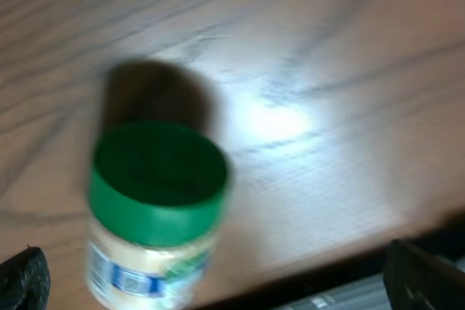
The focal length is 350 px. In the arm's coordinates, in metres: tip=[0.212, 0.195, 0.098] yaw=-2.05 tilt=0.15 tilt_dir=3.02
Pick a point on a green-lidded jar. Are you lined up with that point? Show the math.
Green-lidded jar: at (160, 169)
Spot straight below the gripper: (199, 103)
Offset right in the picture ≈ -0.018 m
Offset up in the picture ≈ -0.008 m
Picture right, in the arm's axes = (cos(yaw), sin(yaw)) = (cos(-2.05), sin(-2.05)) = (-0.461, -0.887)
Picture up, in the arm's axes = (-sin(yaw), cos(yaw)) = (0.887, -0.461)
Move = offset right × picture right + offset up × picture up = -0.018 × (-0.461, -0.887) + (-0.008) × (0.887, -0.461) = (0.001, 0.020) m
Target = tip + move = (0.212, 0.195) + (0.001, 0.020) = (0.213, 0.215) m
Length of the move = √(0.001² + 0.020²) = 0.02002 m
Lined up (within 0.02 m)? 0.02002 ≥ 0.02, so no
